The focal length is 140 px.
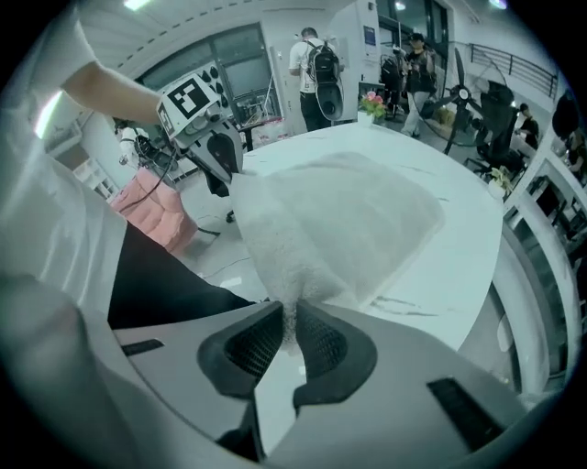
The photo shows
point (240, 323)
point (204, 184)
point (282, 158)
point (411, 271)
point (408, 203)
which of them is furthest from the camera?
point (204, 184)

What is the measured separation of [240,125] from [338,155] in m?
3.063

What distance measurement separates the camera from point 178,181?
8.299ft

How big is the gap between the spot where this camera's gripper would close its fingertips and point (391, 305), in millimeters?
127

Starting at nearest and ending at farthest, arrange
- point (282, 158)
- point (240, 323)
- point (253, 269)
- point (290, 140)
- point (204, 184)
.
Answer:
point (240, 323), point (282, 158), point (290, 140), point (253, 269), point (204, 184)

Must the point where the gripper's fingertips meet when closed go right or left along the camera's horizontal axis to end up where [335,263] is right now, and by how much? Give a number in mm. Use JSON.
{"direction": "right", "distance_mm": 63}

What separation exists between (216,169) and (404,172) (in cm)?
41.5

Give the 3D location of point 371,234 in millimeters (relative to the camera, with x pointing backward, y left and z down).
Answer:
(-188, -116, 3)

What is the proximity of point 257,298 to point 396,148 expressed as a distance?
3.466ft

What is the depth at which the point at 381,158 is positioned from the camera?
316 millimetres

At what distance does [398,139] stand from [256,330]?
0.671 m

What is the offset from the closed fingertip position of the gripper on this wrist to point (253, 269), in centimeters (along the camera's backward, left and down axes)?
(-89.5, 27.9, 22.6)

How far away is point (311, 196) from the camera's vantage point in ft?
0.842

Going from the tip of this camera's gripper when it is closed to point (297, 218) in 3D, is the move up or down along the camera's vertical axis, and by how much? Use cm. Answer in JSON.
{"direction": "up", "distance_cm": 7.6}

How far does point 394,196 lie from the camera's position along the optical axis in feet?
0.744

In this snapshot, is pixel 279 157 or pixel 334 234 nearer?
pixel 334 234

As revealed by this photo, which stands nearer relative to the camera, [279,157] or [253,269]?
[279,157]

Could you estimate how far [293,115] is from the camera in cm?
201.4

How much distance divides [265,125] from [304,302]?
9.197ft

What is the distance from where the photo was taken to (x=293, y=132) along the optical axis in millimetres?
2232

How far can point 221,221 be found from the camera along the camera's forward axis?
54.74 inches

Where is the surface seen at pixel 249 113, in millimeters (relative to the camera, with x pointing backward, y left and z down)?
(-2237, 849, -2426)

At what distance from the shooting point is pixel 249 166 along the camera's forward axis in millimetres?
393

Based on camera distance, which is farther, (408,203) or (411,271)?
(408,203)

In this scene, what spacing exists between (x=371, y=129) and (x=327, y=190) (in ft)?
1.650

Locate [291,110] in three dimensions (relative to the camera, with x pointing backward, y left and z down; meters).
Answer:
(-1.937, 0.011, -2.109)

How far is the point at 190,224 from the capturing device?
0.990m
